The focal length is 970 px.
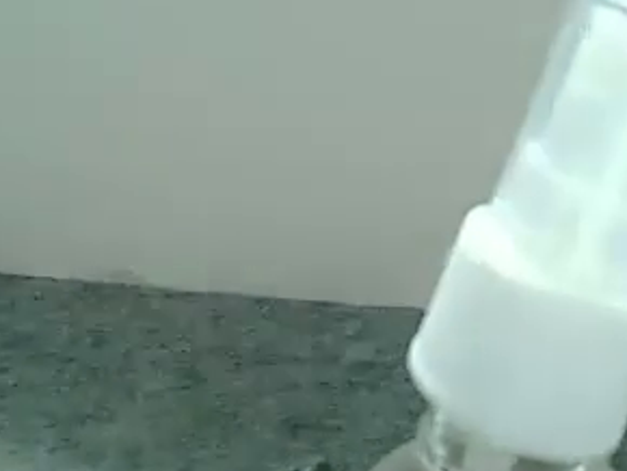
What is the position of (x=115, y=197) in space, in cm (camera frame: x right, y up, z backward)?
(-6.8, 1.3, -35.4)

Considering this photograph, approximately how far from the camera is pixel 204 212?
34.6 centimetres

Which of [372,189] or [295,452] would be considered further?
[372,189]

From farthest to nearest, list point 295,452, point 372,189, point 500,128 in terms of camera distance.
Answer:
point 372,189
point 500,128
point 295,452

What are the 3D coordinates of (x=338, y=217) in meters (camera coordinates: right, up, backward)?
(0.008, 0.006, -0.332)

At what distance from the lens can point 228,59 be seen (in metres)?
0.32

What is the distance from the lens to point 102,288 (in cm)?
36.6

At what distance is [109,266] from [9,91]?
0.07 metres

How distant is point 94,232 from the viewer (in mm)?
363

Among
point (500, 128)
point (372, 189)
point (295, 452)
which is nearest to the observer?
point (295, 452)

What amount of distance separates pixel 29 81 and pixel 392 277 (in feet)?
0.45

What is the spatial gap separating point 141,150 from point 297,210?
0.183 feet

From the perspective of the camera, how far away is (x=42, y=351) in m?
0.33

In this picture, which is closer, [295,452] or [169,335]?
[295,452]

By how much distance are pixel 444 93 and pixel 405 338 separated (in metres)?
0.08

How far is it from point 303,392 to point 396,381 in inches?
1.14

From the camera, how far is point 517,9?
11.14 inches

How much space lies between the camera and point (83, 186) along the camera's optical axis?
0.35m

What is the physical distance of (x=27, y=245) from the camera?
1.224ft

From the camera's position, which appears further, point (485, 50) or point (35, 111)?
point (35, 111)

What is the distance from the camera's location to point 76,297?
360mm

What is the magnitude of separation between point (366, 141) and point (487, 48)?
50mm

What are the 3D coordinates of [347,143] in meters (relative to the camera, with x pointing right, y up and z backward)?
(0.011, 0.030, -0.318)
